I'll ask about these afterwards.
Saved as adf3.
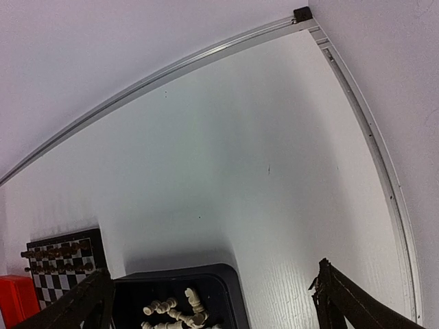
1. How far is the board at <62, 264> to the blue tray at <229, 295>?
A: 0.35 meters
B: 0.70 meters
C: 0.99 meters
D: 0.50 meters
A
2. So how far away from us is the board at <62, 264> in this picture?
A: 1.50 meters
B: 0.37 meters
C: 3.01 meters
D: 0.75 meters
B
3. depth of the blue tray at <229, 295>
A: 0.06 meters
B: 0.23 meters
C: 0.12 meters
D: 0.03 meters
B
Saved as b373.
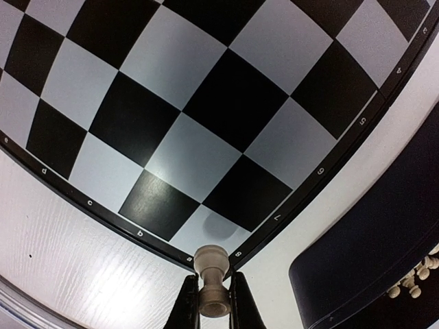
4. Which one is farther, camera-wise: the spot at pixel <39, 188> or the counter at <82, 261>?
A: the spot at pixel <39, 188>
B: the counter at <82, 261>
B
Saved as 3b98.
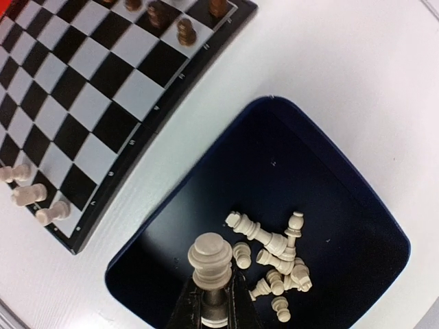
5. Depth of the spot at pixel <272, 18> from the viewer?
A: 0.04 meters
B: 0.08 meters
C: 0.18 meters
C
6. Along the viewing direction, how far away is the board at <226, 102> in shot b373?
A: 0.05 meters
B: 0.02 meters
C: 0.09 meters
C
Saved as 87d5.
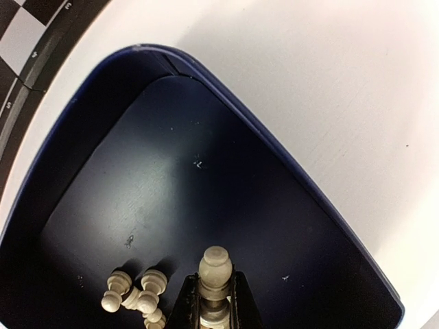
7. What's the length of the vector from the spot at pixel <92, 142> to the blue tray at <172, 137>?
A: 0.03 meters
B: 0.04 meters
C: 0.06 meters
B
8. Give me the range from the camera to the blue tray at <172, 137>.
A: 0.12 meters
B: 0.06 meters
A
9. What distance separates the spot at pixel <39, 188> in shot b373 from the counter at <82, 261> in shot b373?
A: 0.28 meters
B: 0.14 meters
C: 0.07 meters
C
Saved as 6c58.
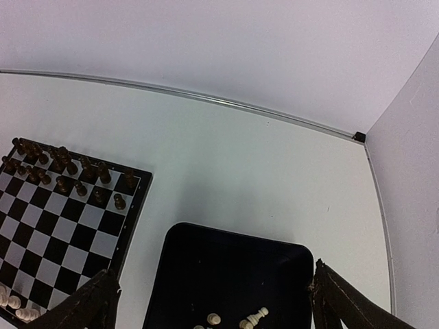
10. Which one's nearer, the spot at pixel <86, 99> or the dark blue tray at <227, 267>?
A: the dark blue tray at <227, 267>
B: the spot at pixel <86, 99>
A
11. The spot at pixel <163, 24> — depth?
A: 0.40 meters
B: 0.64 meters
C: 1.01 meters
A
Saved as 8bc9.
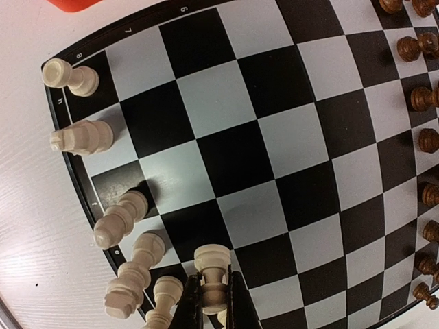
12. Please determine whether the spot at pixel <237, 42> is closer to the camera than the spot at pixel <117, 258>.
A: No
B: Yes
B
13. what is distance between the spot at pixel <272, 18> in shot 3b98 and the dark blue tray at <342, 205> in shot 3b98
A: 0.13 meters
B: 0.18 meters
B
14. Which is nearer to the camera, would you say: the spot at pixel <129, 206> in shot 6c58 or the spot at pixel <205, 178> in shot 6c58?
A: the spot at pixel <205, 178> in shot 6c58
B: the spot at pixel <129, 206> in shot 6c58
B
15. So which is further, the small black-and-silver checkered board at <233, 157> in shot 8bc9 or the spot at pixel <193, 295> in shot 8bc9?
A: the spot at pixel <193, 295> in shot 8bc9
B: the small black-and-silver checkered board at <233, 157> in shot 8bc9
B
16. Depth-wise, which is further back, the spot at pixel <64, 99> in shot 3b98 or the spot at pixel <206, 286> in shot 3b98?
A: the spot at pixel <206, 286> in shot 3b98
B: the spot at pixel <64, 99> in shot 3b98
B
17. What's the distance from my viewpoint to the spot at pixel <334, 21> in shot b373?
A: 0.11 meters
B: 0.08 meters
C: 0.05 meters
B
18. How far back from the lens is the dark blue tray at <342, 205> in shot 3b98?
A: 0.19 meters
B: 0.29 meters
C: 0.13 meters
A
